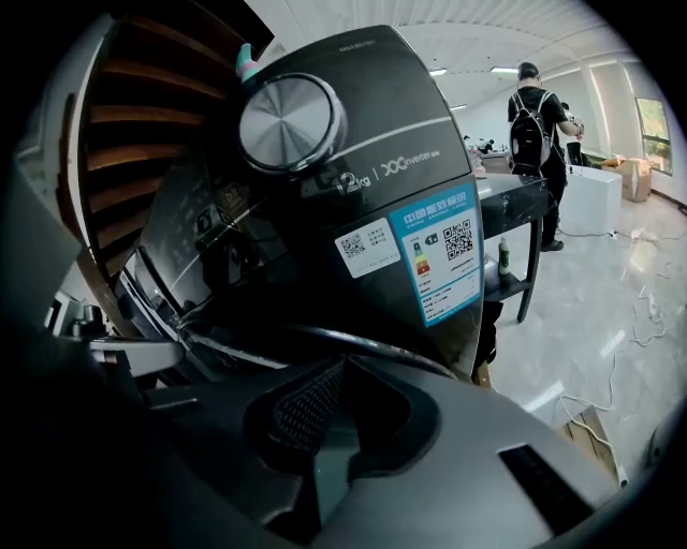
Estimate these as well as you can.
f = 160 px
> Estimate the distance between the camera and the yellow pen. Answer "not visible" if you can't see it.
not visible
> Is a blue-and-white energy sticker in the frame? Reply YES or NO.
YES
